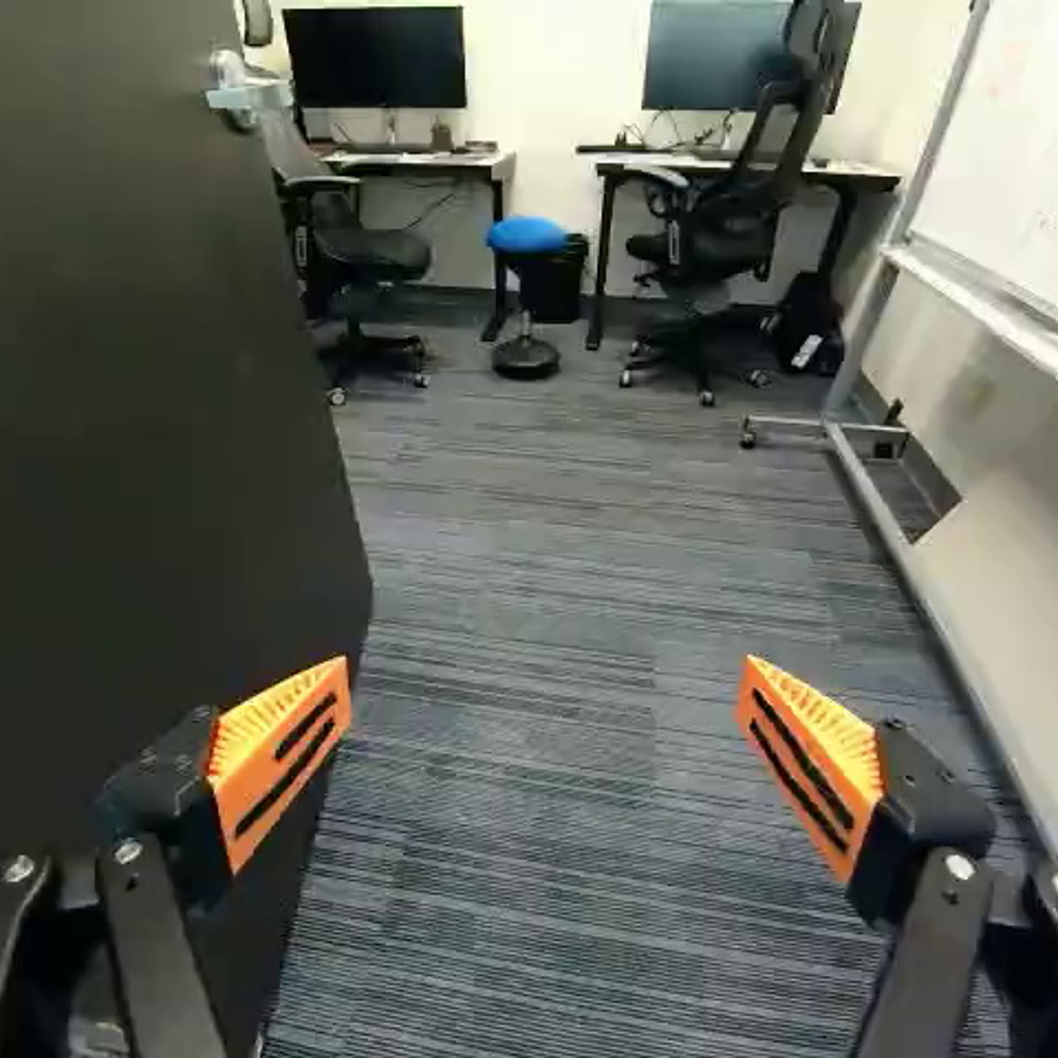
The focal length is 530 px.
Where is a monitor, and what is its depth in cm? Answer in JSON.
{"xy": [360, 56], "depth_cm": 233.2}
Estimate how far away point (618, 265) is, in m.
2.96
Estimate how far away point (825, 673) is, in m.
1.22
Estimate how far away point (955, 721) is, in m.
1.13
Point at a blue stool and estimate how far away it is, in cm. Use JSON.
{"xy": [536, 247], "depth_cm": 203.0}
